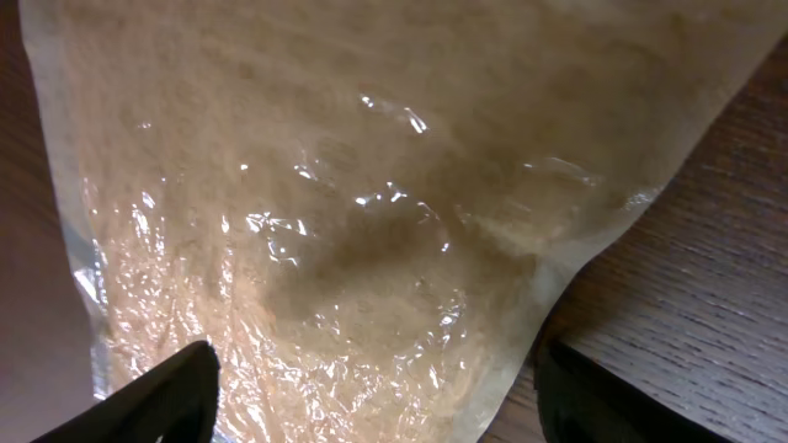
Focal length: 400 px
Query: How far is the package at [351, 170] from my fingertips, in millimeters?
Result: about 47 mm
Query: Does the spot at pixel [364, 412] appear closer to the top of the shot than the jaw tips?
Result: no
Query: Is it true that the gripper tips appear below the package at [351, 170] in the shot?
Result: yes
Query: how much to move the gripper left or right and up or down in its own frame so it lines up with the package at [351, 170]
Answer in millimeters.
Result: 9 mm left, 42 mm up
